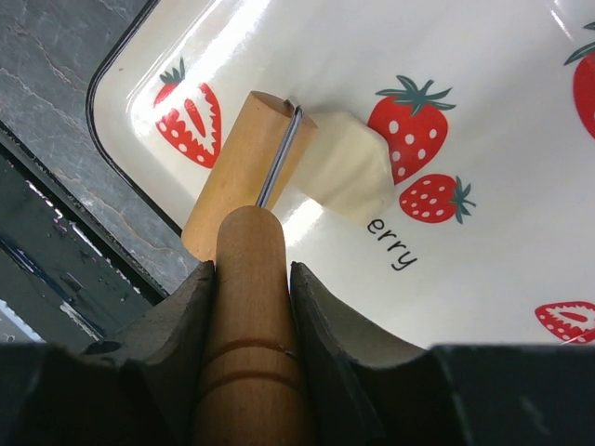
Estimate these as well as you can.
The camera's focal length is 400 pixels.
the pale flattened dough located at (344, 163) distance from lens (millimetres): 257
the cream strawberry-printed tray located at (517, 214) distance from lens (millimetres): 257
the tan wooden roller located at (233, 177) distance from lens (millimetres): 203
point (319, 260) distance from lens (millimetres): 284
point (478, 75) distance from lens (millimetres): 233
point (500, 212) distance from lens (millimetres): 258
